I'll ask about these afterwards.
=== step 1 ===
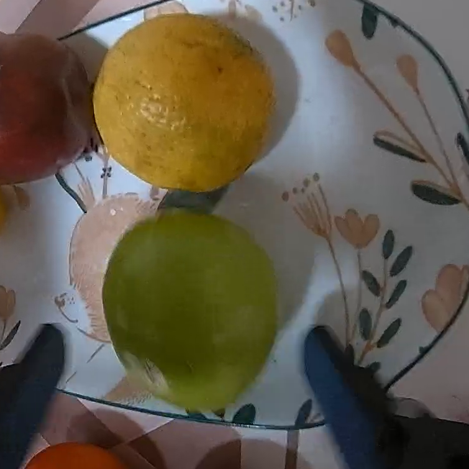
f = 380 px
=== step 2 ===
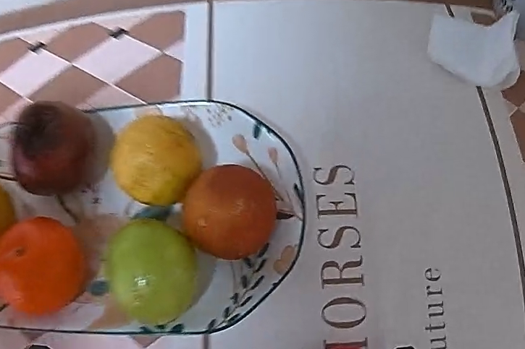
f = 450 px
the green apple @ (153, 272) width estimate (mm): 55
